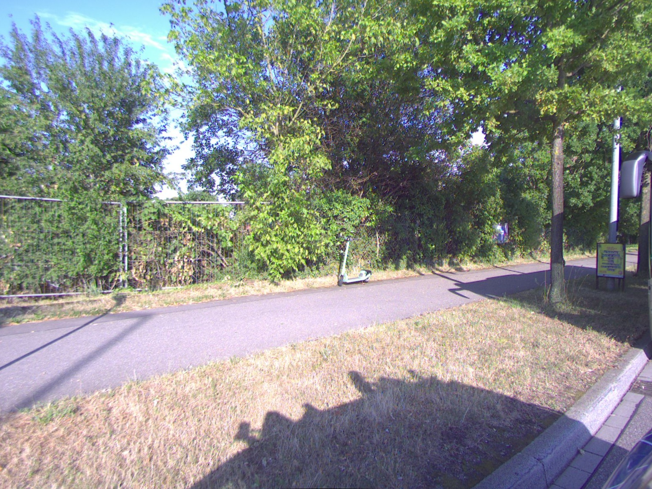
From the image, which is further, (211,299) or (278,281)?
(278,281)

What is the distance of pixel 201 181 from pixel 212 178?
1363mm

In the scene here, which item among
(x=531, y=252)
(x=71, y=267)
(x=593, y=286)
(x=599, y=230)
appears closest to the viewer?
(x=71, y=267)

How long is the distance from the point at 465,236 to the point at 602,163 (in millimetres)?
5848

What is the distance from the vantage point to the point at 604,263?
1074 cm

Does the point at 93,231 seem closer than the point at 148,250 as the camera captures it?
Yes

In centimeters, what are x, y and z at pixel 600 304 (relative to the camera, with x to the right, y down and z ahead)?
(532, 111, 781)

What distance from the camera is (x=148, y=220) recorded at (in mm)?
8858

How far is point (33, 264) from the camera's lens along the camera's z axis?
309 inches

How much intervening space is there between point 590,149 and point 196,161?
13921 millimetres

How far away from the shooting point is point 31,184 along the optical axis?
816cm

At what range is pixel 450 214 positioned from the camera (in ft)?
49.4

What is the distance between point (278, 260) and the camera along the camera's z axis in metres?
8.50

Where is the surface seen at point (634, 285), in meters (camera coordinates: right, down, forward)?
(8.62, 1.10, 11.28)

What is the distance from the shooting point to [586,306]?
7.46 meters

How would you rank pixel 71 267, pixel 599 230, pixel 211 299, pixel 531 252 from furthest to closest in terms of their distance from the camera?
pixel 599 230 → pixel 531 252 → pixel 71 267 → pixel 211 299

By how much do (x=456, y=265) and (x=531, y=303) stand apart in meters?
6.60

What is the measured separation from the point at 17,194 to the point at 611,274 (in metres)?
13.9

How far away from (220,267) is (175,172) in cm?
247

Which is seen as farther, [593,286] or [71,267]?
[593,286]

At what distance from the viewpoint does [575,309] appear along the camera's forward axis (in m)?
7.15

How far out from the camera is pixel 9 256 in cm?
757

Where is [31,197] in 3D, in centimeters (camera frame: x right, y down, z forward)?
(-552, -84, 761)
